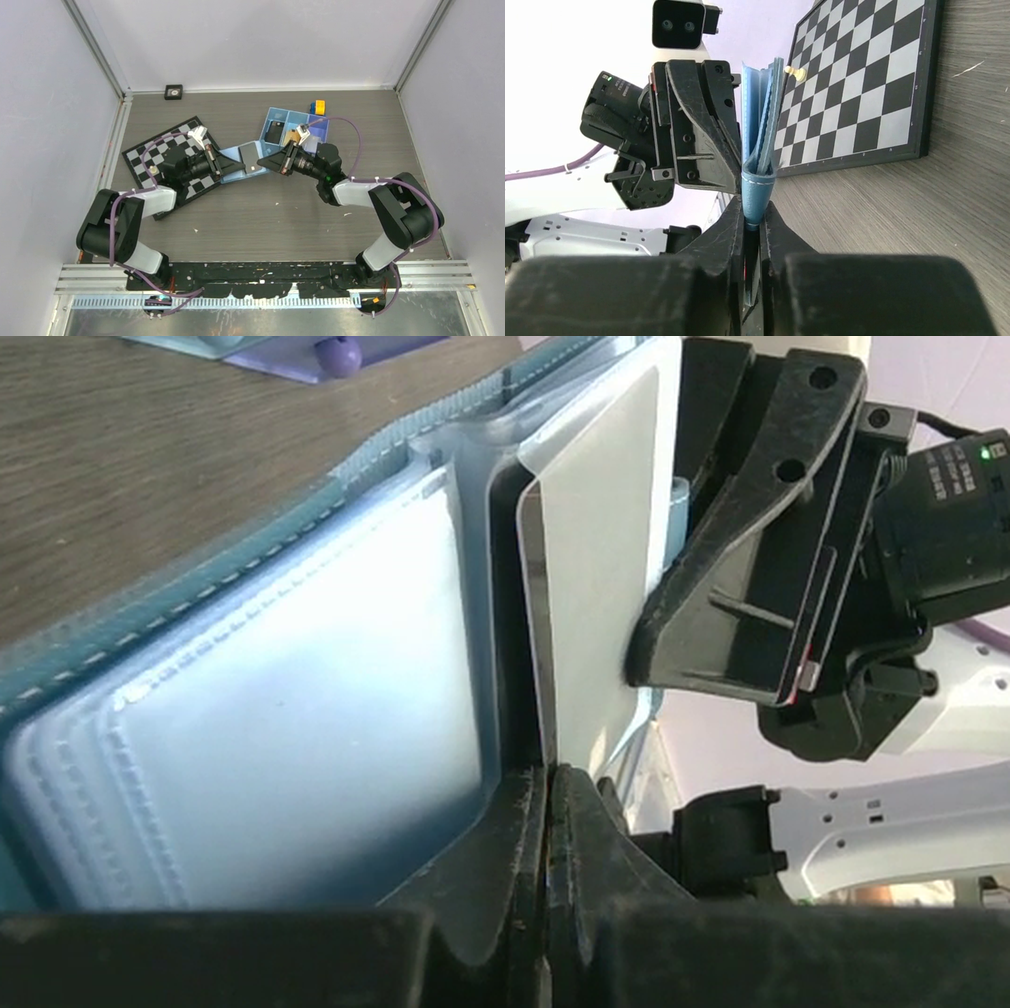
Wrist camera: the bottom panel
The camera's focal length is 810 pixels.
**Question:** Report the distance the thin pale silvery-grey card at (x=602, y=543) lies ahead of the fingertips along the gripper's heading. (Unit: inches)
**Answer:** about 1.1 inches

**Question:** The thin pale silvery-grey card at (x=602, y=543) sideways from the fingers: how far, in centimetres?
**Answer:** right by 1.1 centimetres

